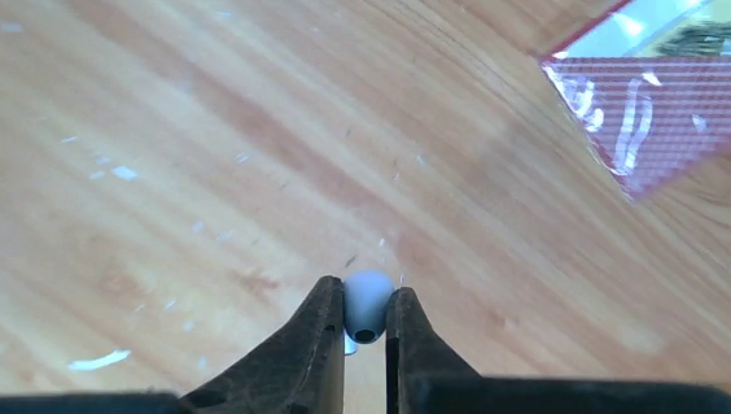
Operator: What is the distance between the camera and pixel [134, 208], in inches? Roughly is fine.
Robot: 10in
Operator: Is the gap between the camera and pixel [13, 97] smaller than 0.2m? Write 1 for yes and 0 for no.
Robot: 0
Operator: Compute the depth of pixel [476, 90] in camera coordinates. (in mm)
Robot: 215mm
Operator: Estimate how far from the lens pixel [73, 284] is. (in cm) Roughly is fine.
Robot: 27cm
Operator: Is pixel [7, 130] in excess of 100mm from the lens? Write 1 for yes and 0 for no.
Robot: 1
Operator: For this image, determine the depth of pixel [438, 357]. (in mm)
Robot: 90mm
